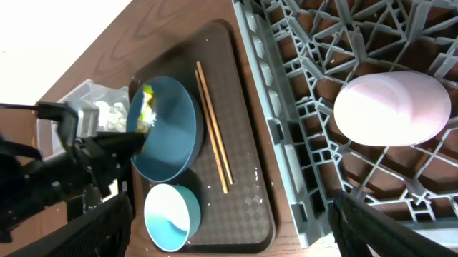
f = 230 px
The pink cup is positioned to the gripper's right.
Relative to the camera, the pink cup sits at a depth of 16.6 centimetres.
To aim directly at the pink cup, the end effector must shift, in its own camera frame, up.
